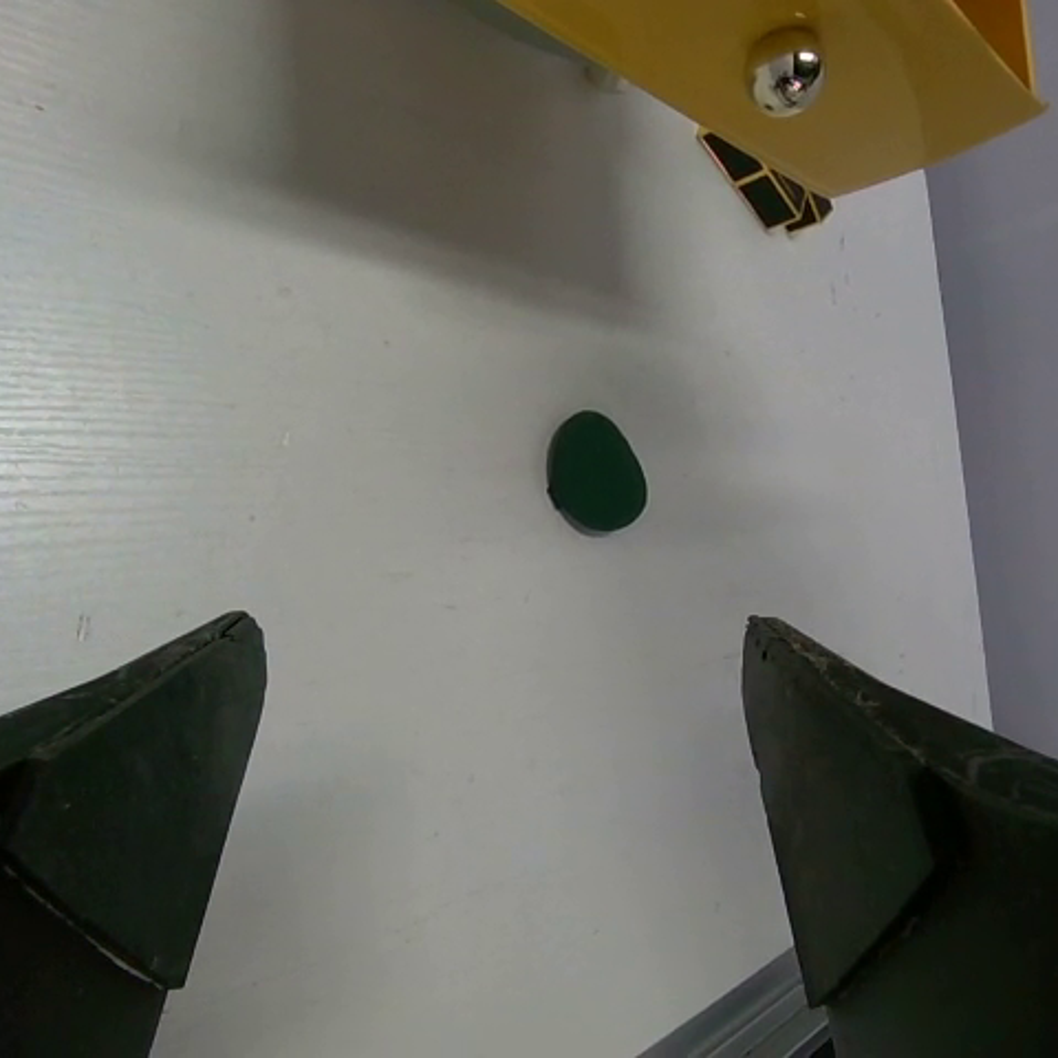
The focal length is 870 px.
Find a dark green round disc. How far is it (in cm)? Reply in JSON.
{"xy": [598, 490], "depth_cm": 36.9}
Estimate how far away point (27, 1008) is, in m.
0.082
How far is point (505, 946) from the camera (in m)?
0.317
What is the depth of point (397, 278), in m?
0.312
